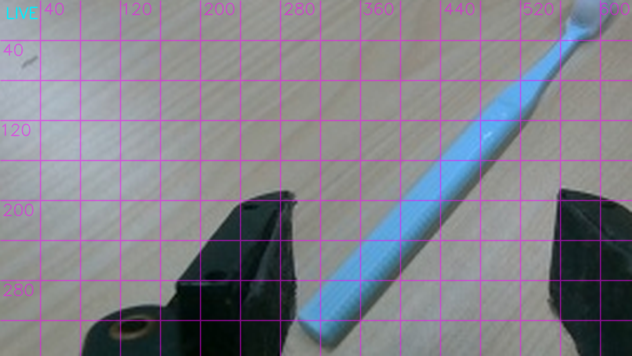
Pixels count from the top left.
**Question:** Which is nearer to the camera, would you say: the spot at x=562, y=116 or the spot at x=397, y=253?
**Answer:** The spot at x=397, y=253.

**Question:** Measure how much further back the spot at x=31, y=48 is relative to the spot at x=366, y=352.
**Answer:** About 13.0 cm.

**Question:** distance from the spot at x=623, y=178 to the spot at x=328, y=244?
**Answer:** About 9.8 cm.

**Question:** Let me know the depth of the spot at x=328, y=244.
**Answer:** About 16.1 cm.

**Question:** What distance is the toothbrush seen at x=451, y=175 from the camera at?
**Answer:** About 16.4 cm.

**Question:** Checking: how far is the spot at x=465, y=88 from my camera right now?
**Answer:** About 19.3 cm.

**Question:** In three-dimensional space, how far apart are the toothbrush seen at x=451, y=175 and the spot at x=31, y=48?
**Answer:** About 21.7 cm.

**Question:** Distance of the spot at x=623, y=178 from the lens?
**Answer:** About 15.4 cm.

